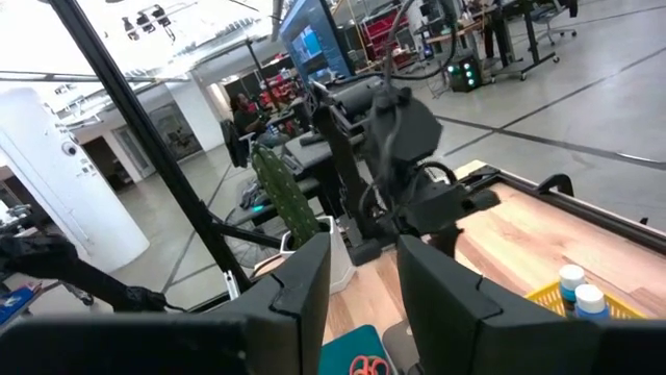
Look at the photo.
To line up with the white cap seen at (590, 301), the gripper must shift right.
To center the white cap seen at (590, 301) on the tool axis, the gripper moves 29.3cm right and 20.7cm down.
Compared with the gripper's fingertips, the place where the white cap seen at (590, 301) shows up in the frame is lower.
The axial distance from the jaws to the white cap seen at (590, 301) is 22.9cm.
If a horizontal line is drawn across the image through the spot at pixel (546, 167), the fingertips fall below it.
